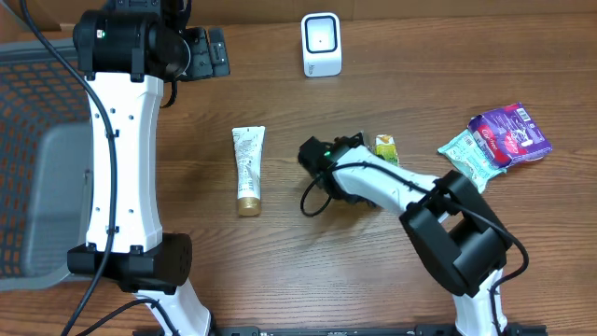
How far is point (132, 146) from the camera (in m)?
0.42
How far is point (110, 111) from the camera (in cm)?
41.2
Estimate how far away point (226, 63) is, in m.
0.61
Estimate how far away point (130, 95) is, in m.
0.41
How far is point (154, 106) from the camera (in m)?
0.44
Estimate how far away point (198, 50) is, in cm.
58.5
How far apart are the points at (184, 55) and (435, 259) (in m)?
0.39
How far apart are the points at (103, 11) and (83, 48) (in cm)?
4.2
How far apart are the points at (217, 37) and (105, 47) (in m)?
0.23
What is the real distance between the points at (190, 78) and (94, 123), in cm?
19.8
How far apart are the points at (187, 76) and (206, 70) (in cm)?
2.7
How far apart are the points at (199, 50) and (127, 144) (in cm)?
22.1
